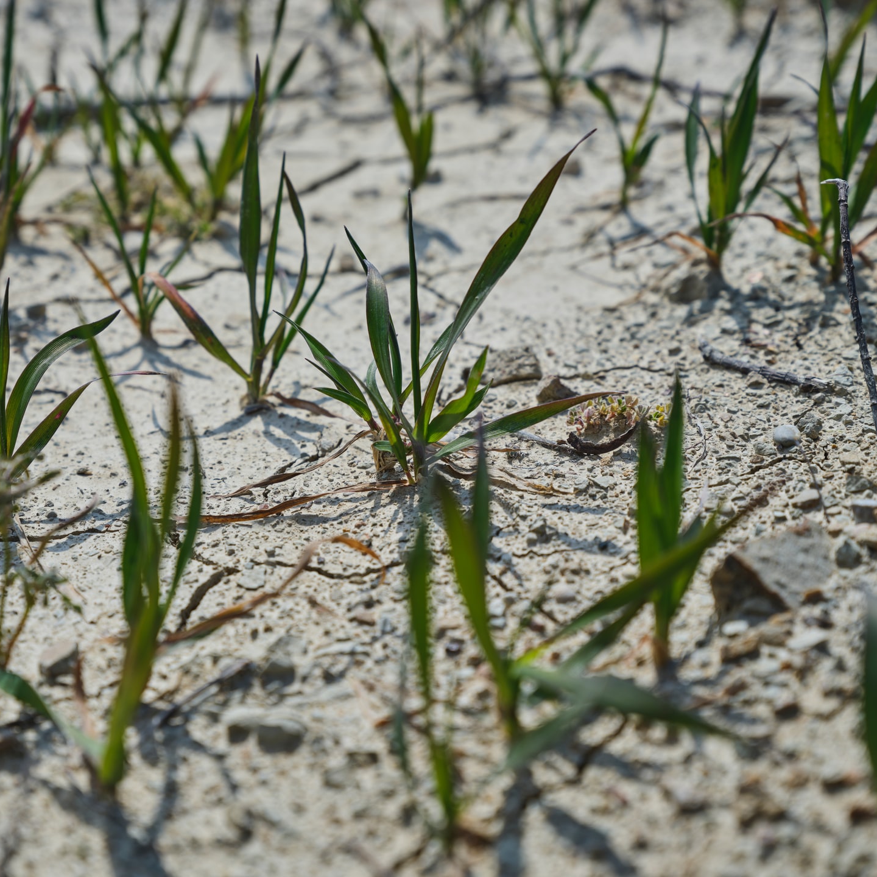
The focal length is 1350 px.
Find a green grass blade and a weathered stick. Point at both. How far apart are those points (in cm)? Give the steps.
Green grass blade: pixel (495, 270), depth ≈ 44.3 cm
Weathered stick: pixel (857, 315), depth ≈ 44.6 cm
Offset in the image plane ≈ 12.1 cm
Depth offset = 44.6 - 44.3 = 0.3 cm
Total distance = √(offset in the image plane² + depth offset²) = √(12.1² + 0.3²) = 12.1 cm
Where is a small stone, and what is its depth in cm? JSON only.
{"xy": [772, 572], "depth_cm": 39.0}
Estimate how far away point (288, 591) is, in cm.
42.2
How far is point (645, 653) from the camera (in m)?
0.381
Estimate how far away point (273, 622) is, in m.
0.410
